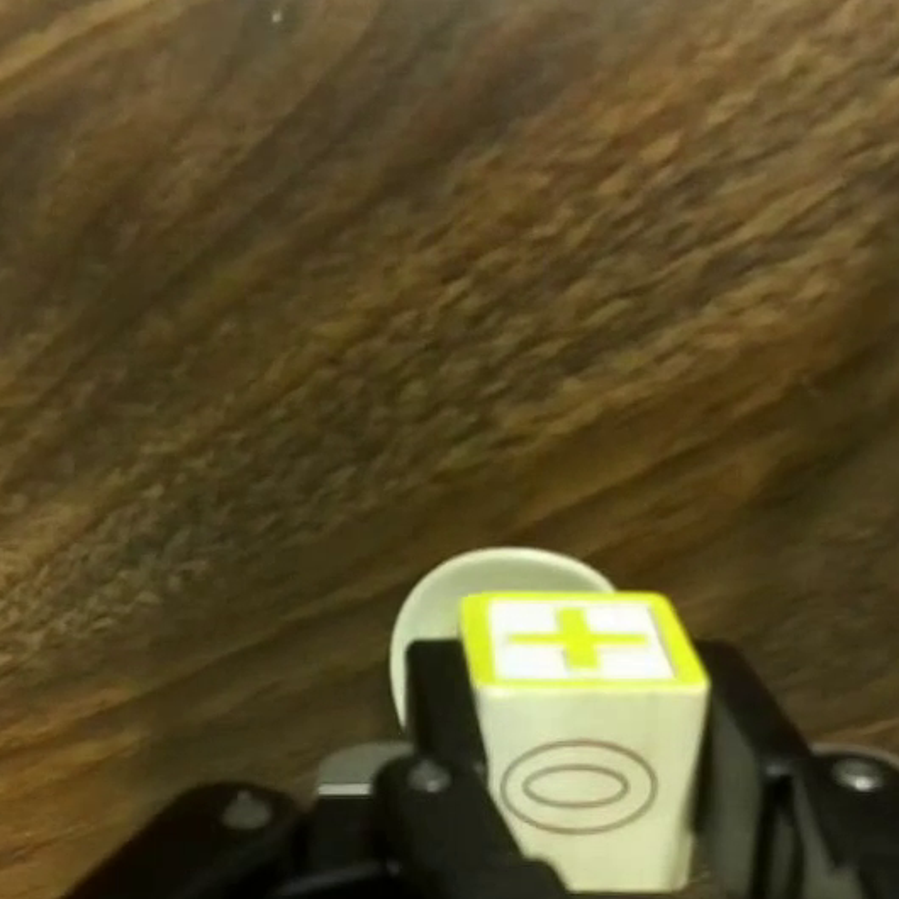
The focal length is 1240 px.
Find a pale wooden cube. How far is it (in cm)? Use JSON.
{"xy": [584, 664], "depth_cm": 15.8}
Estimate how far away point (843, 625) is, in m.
0.19
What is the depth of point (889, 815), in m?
0.12
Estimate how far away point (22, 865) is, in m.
0.23
